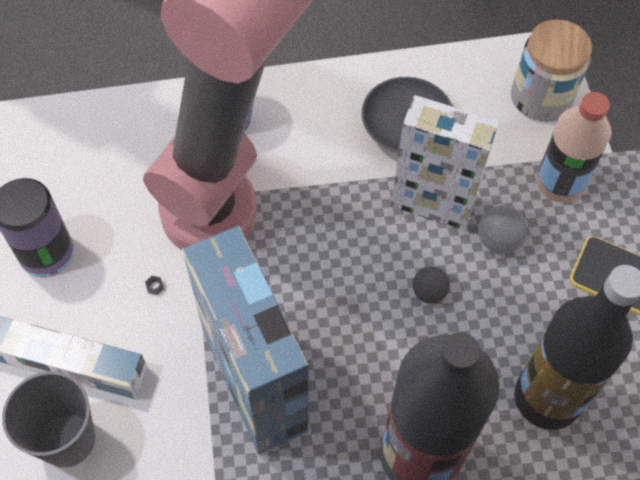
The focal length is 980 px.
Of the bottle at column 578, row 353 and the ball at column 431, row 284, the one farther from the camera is the ball.
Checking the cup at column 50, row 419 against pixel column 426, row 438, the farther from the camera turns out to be the cup at column 50, row 419.
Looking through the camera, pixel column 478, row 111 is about 125.4 cm away.
